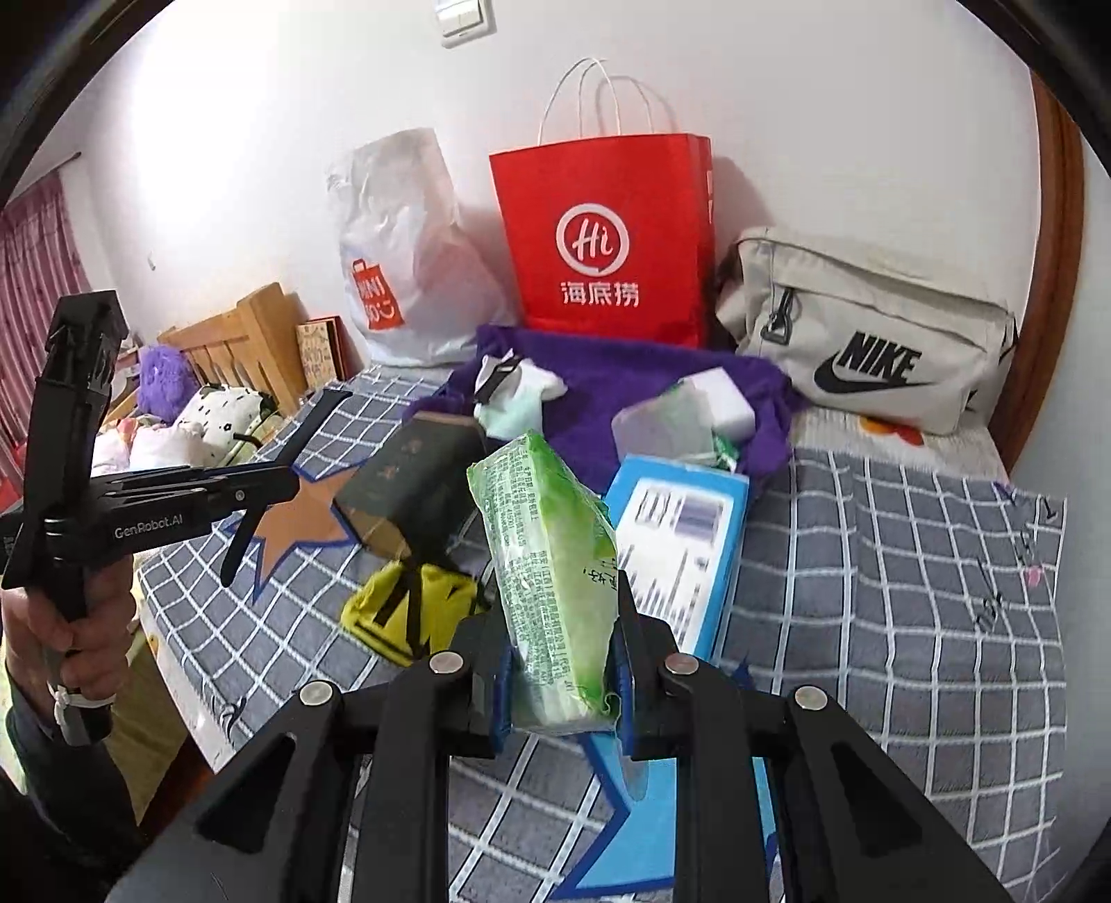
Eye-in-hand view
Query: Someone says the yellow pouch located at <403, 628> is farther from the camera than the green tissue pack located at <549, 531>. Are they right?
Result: yes
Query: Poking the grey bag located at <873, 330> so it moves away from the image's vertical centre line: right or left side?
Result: left
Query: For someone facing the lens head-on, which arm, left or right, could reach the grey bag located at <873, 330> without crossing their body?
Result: left
